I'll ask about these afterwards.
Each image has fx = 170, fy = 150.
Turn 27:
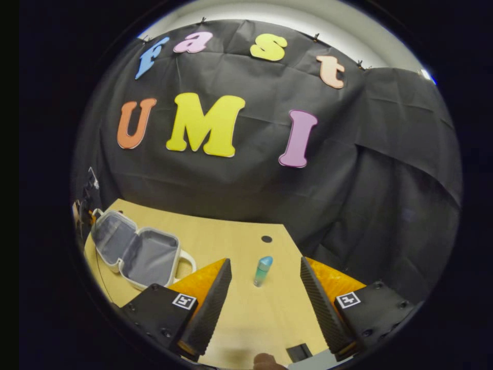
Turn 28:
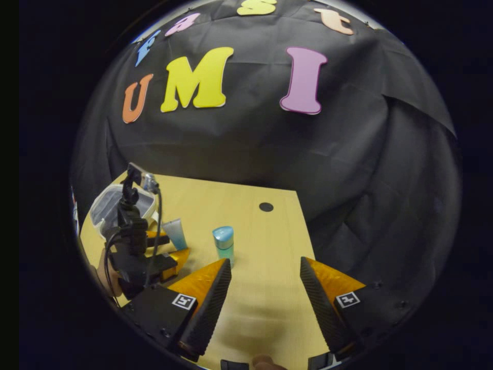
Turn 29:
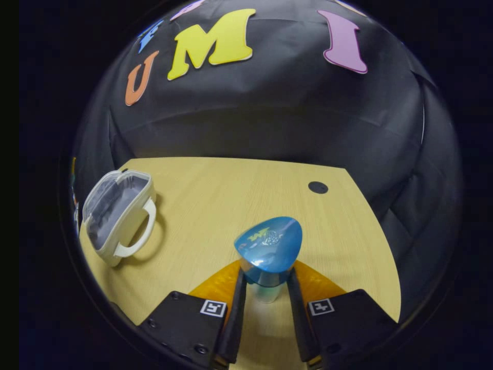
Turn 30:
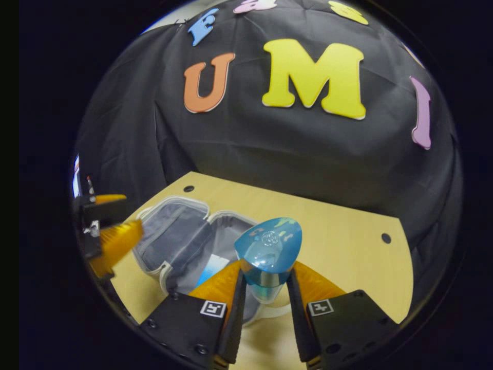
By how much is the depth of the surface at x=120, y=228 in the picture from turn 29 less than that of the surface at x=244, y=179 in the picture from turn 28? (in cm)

55.5 centimeters.

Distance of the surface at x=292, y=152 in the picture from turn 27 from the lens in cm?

80.6 centimeters.

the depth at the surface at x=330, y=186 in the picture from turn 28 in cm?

76.9 centimeters.

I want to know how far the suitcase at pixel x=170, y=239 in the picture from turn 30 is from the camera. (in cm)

36.6 centimeters.

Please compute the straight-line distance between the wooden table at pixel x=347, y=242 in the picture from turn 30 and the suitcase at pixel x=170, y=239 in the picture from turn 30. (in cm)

49.5 centimeters.

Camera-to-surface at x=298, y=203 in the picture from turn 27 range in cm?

92.5 centimeters.

